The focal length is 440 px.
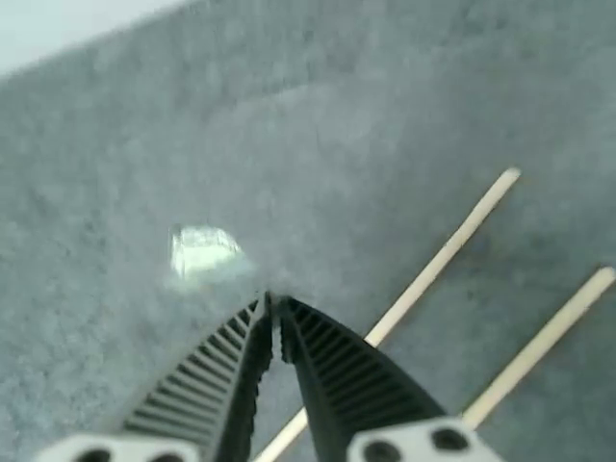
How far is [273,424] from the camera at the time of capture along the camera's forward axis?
181 millimetres

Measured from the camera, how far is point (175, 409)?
0.278 feet

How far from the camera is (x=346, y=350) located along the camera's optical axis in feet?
0.340

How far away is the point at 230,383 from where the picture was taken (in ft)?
0.298

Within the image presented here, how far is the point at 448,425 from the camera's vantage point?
76 mm

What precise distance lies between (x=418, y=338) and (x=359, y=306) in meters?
0.027

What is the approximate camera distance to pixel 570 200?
0.171 m

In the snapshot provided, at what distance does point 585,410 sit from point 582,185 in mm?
86

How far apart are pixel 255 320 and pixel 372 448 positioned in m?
0.048

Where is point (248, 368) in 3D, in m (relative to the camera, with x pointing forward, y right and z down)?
(0.100, -0.012, 0.032)

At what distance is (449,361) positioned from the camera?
17.8 cm

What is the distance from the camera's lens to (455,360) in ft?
0.582

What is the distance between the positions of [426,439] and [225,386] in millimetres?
40

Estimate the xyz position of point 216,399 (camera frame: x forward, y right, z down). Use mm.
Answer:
(87, -17, 34)

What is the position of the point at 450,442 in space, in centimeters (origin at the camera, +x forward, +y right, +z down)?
(7.5, 2.6, 3.7)

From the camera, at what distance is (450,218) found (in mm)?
183
